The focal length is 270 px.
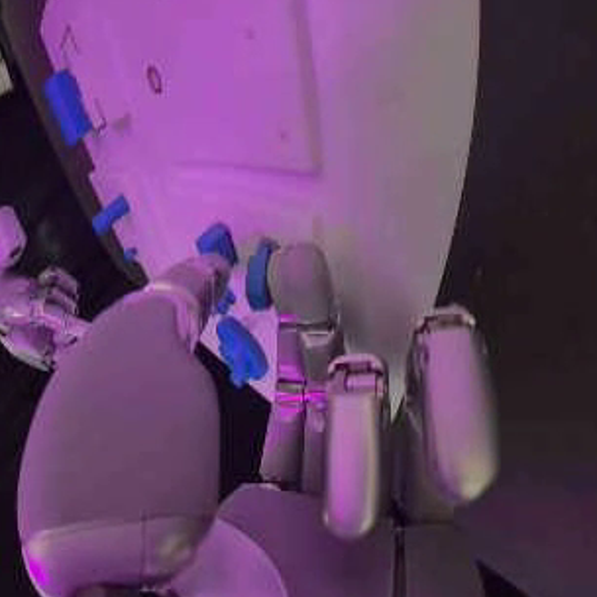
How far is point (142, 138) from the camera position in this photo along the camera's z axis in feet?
0.511

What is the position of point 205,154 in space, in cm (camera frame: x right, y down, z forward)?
(-4.5, -6.0, 12.3)

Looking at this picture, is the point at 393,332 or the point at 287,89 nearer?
the point at 287,89

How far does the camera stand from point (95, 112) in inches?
5.58

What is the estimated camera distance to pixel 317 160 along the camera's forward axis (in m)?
0.095

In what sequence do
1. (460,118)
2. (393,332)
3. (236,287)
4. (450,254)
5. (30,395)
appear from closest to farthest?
(460,118) → (450,254) → (393,332) → (236,287) → (30,395)

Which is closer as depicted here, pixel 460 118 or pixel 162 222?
pixel 460 118

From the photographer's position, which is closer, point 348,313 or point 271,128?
point 271,128

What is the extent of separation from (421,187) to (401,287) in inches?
1.39

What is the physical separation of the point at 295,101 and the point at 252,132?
0.95 inches

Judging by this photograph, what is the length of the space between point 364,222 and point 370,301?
0.031 metres

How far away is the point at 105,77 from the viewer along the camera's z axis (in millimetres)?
131

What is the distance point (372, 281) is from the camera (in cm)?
11.4

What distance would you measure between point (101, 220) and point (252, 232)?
0.173 meters

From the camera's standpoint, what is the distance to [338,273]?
0.122m

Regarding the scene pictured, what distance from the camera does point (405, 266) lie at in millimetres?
100

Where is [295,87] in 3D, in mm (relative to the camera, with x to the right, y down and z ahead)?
(1, -57, 81)

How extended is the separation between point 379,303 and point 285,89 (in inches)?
3.10

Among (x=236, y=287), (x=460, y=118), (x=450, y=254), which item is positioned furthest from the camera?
(x=236, y=287)

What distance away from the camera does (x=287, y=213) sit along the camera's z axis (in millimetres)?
119

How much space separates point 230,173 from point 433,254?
0.314ft

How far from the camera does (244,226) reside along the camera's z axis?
0.464ft

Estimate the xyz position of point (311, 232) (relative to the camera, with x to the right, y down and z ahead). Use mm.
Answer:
(6, -24, 118)
